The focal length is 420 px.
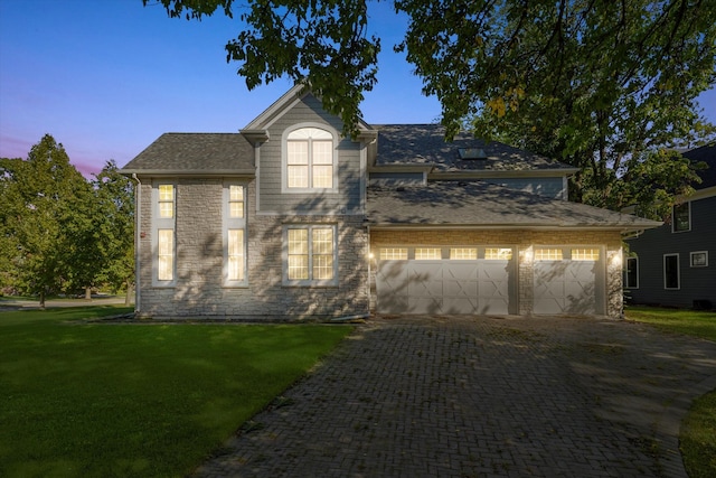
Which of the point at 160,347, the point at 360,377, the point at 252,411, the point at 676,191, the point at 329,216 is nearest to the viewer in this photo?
the point at 252,411

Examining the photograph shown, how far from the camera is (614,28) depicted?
679cm

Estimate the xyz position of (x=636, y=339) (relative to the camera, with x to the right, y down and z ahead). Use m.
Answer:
(7.69, 2.78, 11.72)

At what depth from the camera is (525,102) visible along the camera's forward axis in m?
7.88

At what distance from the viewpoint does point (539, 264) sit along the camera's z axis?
52.2 ft

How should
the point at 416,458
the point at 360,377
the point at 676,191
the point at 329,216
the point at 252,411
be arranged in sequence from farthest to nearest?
the point at 676,191 → the point at 329,216 → the point at 360,377 → the point at 252,411 → the point at 416,458

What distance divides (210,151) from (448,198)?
32.4 feet

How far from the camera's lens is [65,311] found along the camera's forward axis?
23.6 metres

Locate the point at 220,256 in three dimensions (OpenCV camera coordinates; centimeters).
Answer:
(-501, 65, 1549)

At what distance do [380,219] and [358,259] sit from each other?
162 centimetres

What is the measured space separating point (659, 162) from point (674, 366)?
14.2m

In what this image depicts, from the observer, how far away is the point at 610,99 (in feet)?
21.8

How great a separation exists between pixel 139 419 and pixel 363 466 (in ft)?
10.4

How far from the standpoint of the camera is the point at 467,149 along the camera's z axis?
22031mm

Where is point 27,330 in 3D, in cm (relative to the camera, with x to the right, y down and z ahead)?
(-1092, 303, 1400)

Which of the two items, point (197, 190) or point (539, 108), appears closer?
point (539, 108)

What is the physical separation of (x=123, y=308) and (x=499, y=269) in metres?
21.3

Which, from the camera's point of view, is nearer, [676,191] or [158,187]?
[158,187]

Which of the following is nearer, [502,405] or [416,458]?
[416,458]

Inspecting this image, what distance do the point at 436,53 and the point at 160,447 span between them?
22.9ft

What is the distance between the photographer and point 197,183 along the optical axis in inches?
621

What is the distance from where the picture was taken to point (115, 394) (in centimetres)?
670

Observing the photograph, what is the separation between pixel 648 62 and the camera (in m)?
6.83
